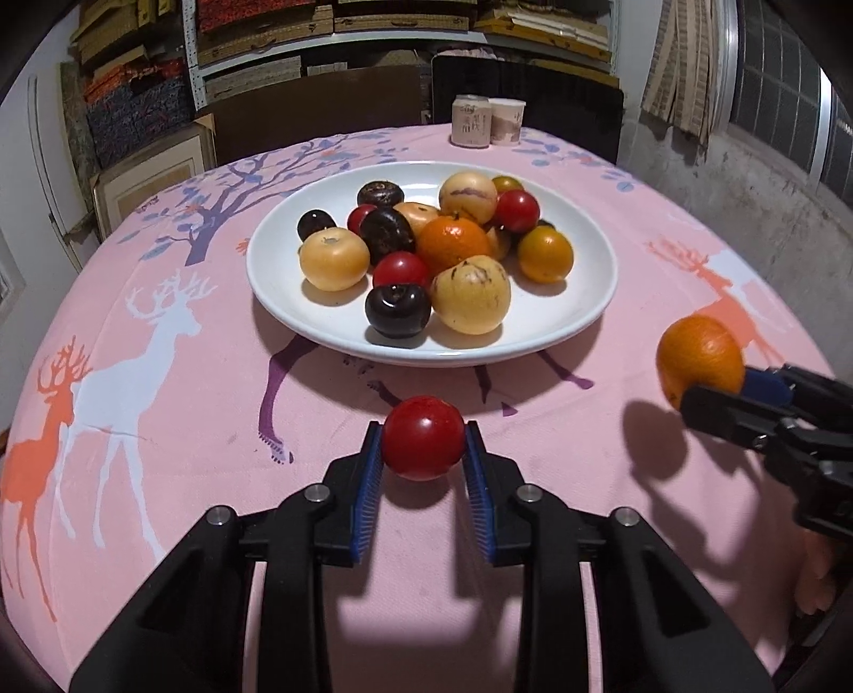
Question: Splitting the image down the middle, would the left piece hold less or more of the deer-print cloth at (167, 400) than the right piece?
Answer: More.

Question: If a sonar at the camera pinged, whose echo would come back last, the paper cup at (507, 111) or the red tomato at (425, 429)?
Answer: The paper cup.

